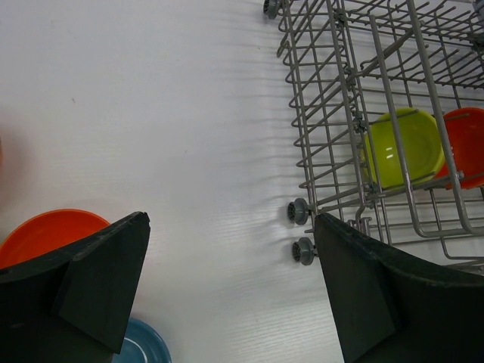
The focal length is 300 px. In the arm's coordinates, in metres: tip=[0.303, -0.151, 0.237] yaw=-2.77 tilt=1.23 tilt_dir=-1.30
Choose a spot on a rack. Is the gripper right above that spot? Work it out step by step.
Rack: pixel (424, 64)
Spot straight below the gripper: (188, 256)
Offset right in the image ≈ 0.136 m
Offset up in the image ≈ 0.115 m
Image right, in the arm's axes = (cos(yaw), sin(yaw)) = (cos(-2.77), sin(-2.77)) = (-0.932, -0.363)
Image up, in the arm's axes = (-sin(yaw), cos(yaw)) = (0.363, -0.932)
Move = offset right × image right + offset up × image up = 0.136 × (-0.932, -0.363) + 0.115 × (0.363, -0.932) = (-0.085, -0.157) m
Target = tip + move = (0.303, -0.151) + (-0.085, -0.157) = (0.218, -0.308) m
Distance to move = √((-0.085)² + (-0.157)²) = 0.179 m
Lined up (within 0.02 m)? 0.179 ≥ 0.02, so no
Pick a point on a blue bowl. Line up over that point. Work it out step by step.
Blue bowl: pixel (144, 345)
Spot straight below the gripper: (188, 256)
Offset right in the image ≈ -0.042 m
Offset up in the image ≈ -0.093 m
Image right, in the arm's axes = (cos(yaw), sin(yaw)) = (cos(-2.77), sin(-2.77)) = (-0.932, -0.363)
Image up, in the arm's axes = (-sin(yaw), cos(yaw)) = (0.363, -0.932)
Move = offset right × image right + offset up × image up = -0.042 × (-0.932, -0.363) + (-0.093) × (0.363, -0.932) = (0.005, 0.102) m
Target = tip + move = (0.303, -0.151) + (0.005, 0.102) = (0.308, -0.049) m
Distance to move = √(0.005² + 0.102²) = 0.102 m
Lined up before the move (within 0.02 m)? 0.102 ≥ 0.02, so no
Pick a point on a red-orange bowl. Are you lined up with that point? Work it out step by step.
Red-orange bowl: pixel (464, 122)
Spot straight below the gripper: (188, 256)
Offset right in the image ≈ 0.349 m
Offset up in the image ≈ 0.174 m
Image right, in the arm's axes = (cos(yaw), sin(yaw)) = (cos(-2.77), sin(-2.77)) = (-0.932, -0.363)
Image up, in the arm's axes = (-sin(yaw), cos(yaw)) = (0.363, -0.932)
Move = offset right × image right + offset up × image up = 0.349 × (-0.932, -0.363) + 0.174 × (0.363, -0.932) = (-0.262, -0.289) m
Target = tip + move = (0.303, -0.151) + (-0.262, -0.289) = (0.041, -0.440) m
Distance to move = √((-0.262)² + (-0.289)²) = 0.390 m
Lined up (within 0.02 m)? 0.390 ≥ 0.02, so no
